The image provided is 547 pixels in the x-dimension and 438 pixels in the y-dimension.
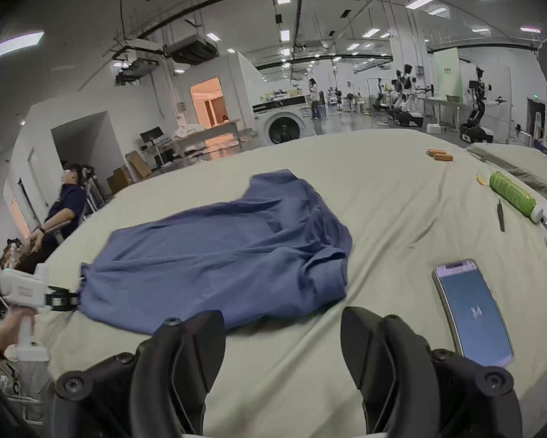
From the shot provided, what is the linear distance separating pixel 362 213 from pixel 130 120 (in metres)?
6.865

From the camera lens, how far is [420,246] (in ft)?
0.778

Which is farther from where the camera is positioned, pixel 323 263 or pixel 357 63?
pixel 357 63

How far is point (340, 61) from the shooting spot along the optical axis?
5.819 m

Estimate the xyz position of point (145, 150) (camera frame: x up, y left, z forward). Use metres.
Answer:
(2.145, 3.992, 5.113)

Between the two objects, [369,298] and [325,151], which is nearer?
[369,298]

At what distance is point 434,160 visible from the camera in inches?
18.91

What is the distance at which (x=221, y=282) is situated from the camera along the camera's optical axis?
28.1cm

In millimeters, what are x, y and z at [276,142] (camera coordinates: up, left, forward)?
(886, -29, 2178)

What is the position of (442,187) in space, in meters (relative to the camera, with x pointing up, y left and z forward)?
(0.078, -0.394, 0.346)

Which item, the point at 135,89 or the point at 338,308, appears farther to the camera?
the point at 135,89

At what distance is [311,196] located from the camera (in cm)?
39.0

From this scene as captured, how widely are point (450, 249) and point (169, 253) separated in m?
0.512

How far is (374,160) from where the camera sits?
1.785 ft

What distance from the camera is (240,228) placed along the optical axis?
38.5 centimetres

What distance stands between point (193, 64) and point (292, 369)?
7892mm

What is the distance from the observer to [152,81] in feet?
16.116

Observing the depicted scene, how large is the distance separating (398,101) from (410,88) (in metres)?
0.809

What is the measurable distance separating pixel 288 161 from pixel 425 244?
0.554 metres

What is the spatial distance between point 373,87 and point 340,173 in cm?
846.6

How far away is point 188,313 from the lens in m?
0.243

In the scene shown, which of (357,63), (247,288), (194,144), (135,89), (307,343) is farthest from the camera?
(357,63)

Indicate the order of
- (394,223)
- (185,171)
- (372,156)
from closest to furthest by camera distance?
(394,223)
(372,156)
(185,171)
